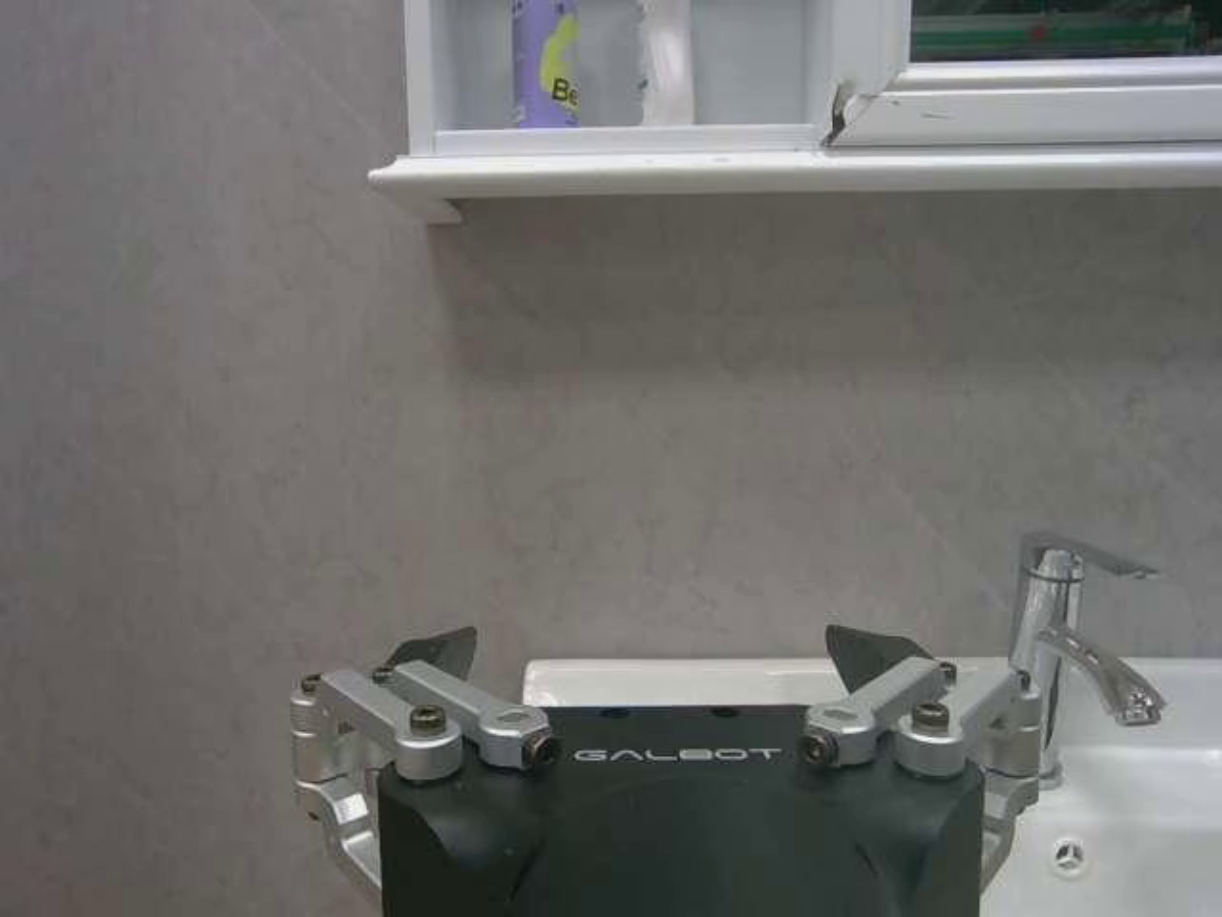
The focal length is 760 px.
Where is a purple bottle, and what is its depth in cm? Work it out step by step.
Pixel: (537, 75)
Edges: (514, 63), (573, 63)
Span in pixels = 573 - 514 = 59 px
True span ≈ 3.9 cm
Depth = focal length · true span / span in pixels = 760 · 3.9 / 59 = 50.2 cm
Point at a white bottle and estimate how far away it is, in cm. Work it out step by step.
Pixel: (669, 86)
Edges: (642, 63), (692, 61)
Span in pixels = √((692 - 642)² + (63 - 61)²) = 50 px
True span ≈ 3.6 cm
Depth = focal length · true span / span in pixels = 760 · 3.6 / 50 = 54.7 cm
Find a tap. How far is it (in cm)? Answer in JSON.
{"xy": [1045, 639], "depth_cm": 54.6}
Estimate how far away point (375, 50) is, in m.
0.593
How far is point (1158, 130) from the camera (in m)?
0.474
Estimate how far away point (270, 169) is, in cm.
61.0
